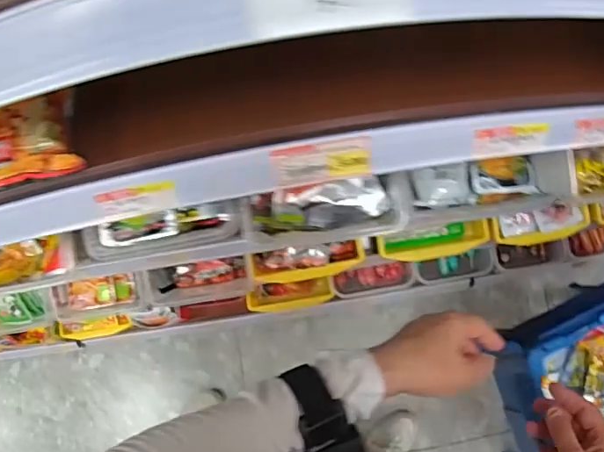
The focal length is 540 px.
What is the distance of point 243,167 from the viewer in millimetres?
384

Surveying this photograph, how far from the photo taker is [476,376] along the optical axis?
0.385 metres

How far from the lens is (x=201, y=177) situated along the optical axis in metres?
0.385

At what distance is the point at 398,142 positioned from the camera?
0.391 meters

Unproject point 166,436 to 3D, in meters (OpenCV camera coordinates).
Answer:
(-0.082, 0.126, 0.299)

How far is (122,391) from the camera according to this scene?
4.248 feet

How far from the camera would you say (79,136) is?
1.283 feet

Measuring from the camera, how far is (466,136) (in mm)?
390

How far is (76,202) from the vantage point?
1.270ft

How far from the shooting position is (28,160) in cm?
34.5
